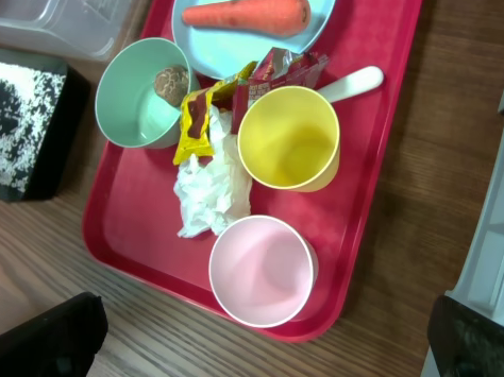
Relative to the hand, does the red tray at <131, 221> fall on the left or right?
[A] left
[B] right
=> [A] left
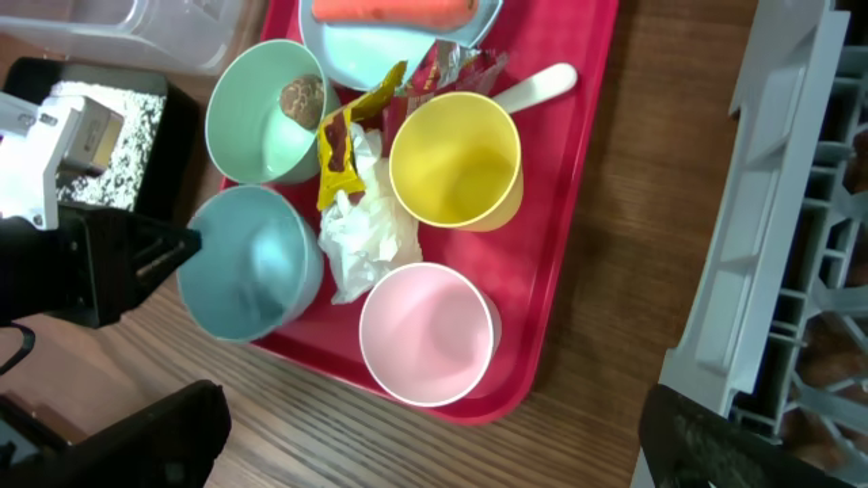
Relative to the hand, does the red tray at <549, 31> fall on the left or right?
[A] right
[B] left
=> [A] right
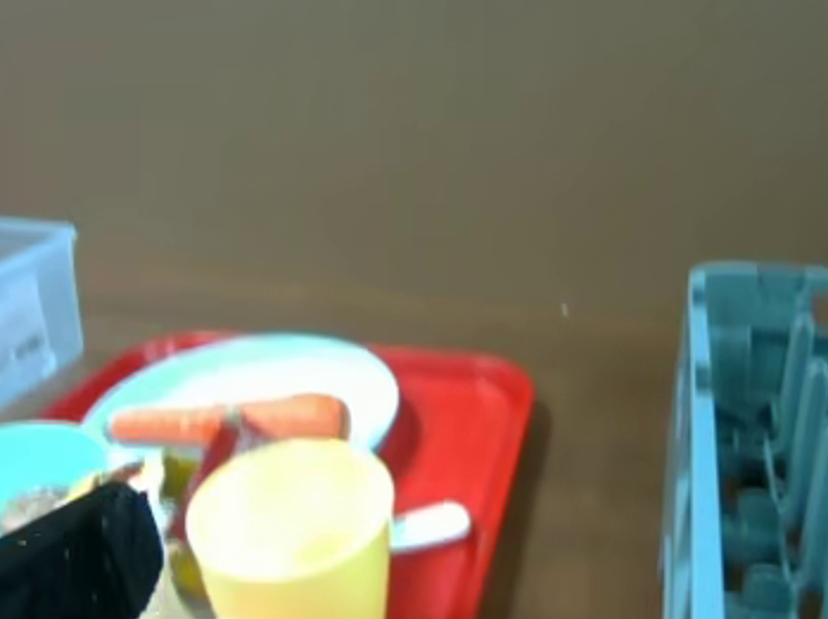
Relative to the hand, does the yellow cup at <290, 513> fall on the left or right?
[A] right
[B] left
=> [B] left
